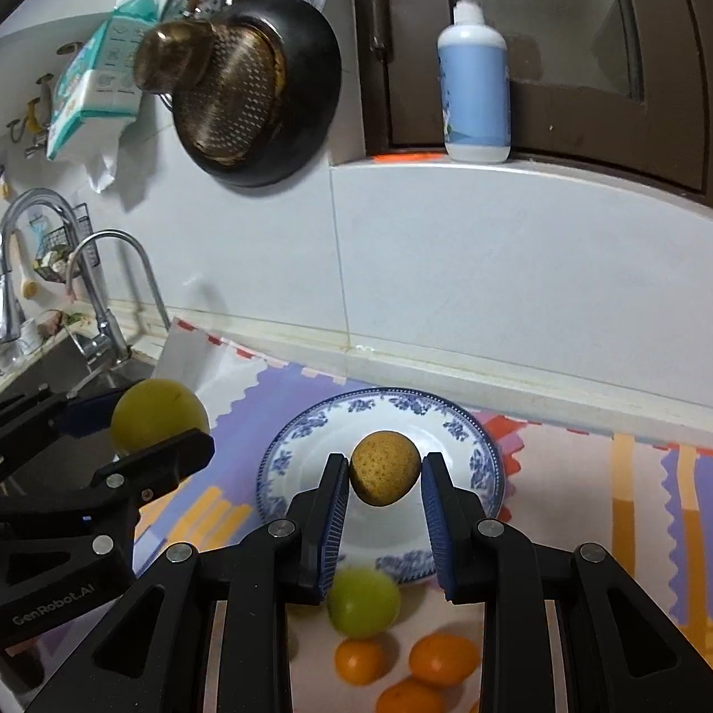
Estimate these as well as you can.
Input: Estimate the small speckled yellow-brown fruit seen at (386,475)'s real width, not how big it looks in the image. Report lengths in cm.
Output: 2.8 centimeters
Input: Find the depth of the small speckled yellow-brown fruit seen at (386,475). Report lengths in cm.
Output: 11.4 centimeters
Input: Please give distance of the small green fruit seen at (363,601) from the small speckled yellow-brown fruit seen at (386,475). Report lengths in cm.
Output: 11.3 centimeters
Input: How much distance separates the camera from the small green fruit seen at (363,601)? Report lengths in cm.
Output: 16.8 centimeters
